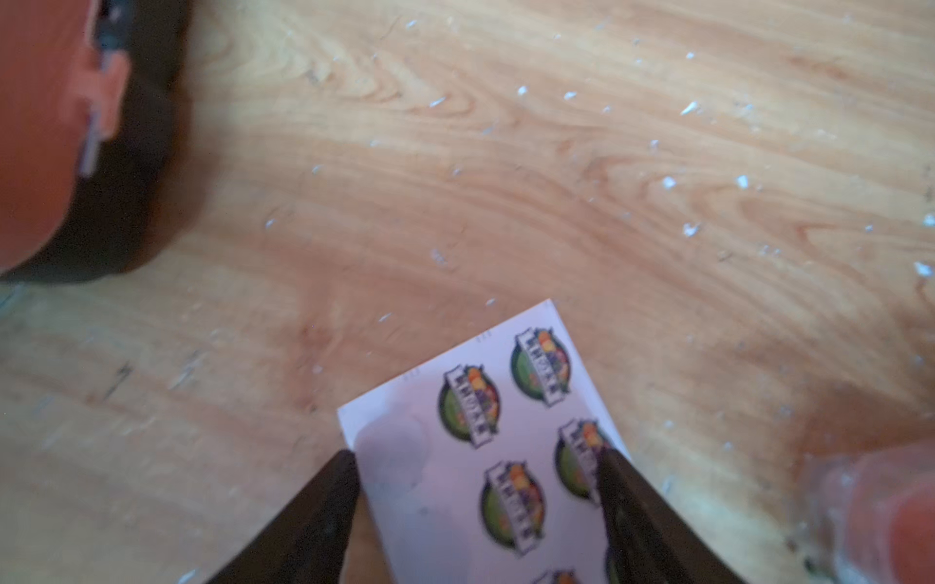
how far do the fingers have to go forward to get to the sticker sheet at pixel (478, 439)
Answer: 6 mm
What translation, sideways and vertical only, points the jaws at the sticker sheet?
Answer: right by 2 mm, up by 4 mm
